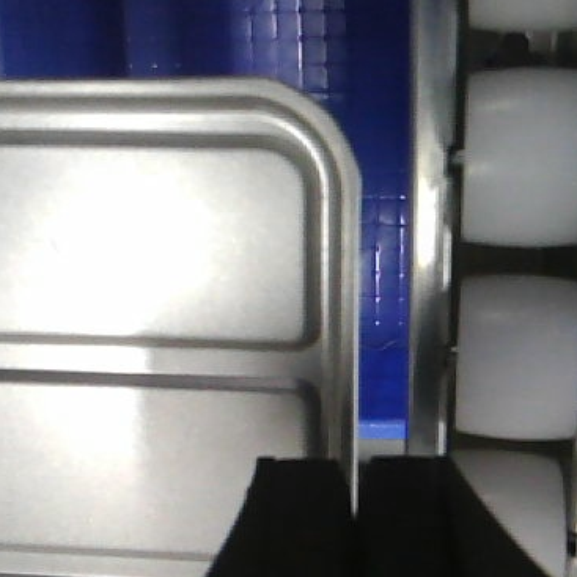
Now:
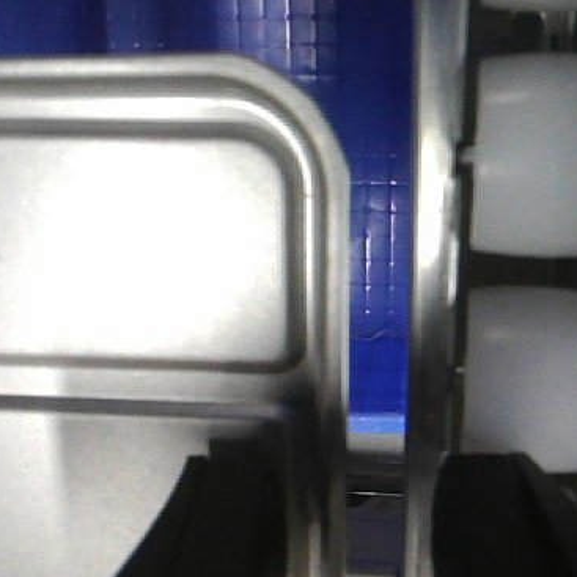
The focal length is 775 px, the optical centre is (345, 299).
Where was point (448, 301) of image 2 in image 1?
[443, 286]
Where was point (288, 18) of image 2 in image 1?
[300, 39]
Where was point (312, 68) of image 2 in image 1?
[323, 86]
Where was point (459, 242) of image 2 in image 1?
[452, 235]
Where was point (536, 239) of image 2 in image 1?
[519, 230]
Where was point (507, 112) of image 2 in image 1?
[492, 119]
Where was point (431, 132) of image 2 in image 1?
[427, 137]
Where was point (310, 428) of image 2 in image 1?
[320, 396]
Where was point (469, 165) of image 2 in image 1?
[460, 166]
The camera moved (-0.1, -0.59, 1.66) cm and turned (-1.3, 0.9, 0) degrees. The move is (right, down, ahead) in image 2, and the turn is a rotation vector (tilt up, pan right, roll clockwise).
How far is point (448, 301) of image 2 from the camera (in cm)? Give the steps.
Same point in image 1: (443, 286)
Lens distortion: small
With the camera's turn undone = (443, 286) rotated by (1.3, -0.9, 0) degrees = (431, 268)
Parallax in y = 268 - 301 = -33 px
Pixels from centre = 268 - 299 = -31 px
Depth = (focal length × move down - pixels from centre × move ahead) / parallax = (775 × (-0.59) - (-31) × 1.66) / (-33) = (-457.25 - (-51.46)) / (-33) = -405.79 / (-33) = 12.3 cm
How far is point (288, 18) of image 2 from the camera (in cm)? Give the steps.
Same point in image 1: (300, 39)
Lens distortion: small
With the camera's turn undone = (300, 39) rotated by (1.3, -0.9, 0) degrees = (287, 19)
Parallax in x = 287 - 288 = -1 px, too small to triangulate
Depth ≈ 60.9 cm
